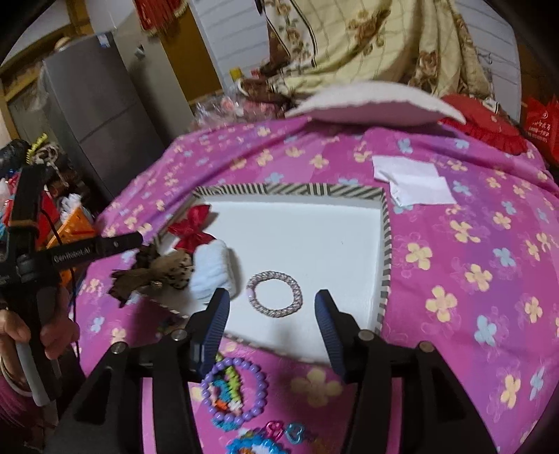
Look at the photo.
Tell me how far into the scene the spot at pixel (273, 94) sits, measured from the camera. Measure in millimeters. I'd say 753 mm.
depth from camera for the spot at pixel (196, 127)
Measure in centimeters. Close to 93.0 cm.
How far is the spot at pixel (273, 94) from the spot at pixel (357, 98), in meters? It comes to 0.518 m.
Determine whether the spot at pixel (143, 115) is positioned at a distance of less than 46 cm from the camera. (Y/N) N
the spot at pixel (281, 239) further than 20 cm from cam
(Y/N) Y
